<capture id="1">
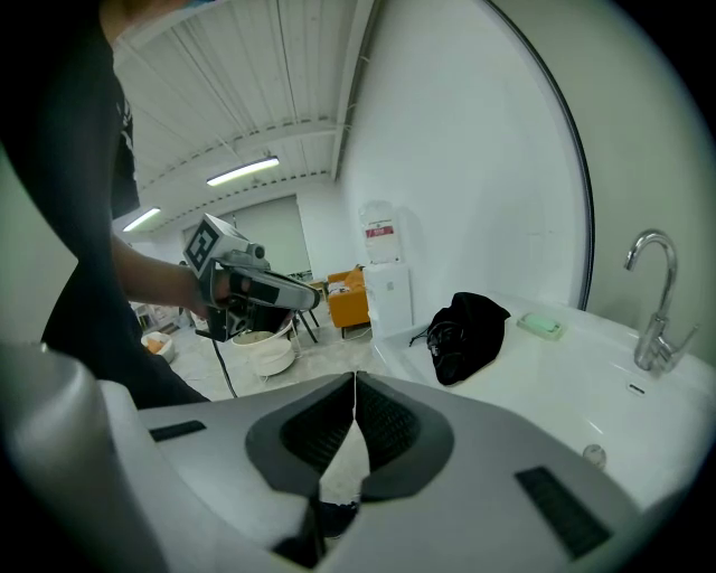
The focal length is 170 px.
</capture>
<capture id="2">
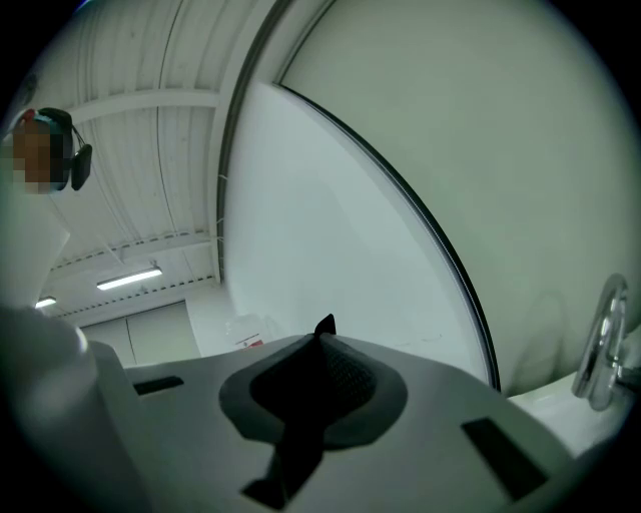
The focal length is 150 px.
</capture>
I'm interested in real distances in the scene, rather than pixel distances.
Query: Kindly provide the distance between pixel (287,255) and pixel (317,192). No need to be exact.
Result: 0.3 metres
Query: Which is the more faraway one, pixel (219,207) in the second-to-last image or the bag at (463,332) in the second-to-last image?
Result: pixel (219,207) in the second-to-last image
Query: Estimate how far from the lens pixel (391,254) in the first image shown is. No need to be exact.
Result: 1.2 metres
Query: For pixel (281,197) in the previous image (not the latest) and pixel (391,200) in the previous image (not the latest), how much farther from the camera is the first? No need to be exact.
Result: 2.2 metres
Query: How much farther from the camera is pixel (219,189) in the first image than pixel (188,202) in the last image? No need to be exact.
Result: 1.3 metres
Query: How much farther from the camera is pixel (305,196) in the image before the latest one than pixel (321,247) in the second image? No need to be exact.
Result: 3.1 metres
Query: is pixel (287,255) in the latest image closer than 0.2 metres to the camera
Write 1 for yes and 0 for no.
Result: 0
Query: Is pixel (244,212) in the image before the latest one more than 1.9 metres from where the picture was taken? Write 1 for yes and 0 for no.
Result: 1
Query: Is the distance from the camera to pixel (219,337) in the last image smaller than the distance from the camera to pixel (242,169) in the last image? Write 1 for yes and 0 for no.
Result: 0
